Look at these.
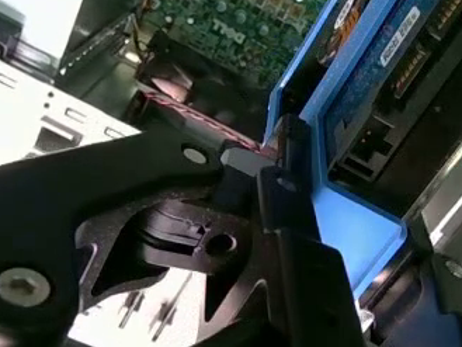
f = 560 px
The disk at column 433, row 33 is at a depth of 0.12 m.
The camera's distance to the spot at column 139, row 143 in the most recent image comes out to 0.11 m.
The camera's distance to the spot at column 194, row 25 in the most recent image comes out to 0.44 m.
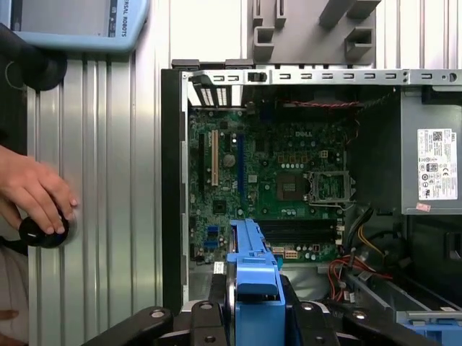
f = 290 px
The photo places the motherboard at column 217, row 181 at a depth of 0.44 m.
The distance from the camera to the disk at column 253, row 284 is 0.12 m.
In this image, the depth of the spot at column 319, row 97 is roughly 0.31 m.
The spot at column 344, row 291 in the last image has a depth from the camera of 0.42 m.
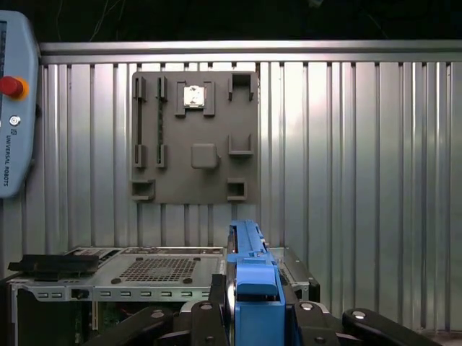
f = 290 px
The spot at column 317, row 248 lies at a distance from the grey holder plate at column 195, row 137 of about 0.27 m.
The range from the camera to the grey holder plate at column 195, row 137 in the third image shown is 0.47 m.
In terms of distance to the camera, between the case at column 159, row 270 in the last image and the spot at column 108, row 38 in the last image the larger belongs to the spot at column 108, row 38 in the last image.
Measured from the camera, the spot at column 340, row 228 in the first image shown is 0.13 m away.
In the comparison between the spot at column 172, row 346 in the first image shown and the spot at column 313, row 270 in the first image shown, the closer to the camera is the spot at column 313, row 270 in the first image shown.
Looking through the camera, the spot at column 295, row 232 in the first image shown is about 0.10 m away.
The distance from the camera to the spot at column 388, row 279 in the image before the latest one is 0.41 m.
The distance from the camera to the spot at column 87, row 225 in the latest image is 0.48 m.
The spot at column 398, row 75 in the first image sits 0.13 m from the camera.
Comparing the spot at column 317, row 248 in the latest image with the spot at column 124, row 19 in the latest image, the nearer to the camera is the spot at column 317, row 248 in the latest image.
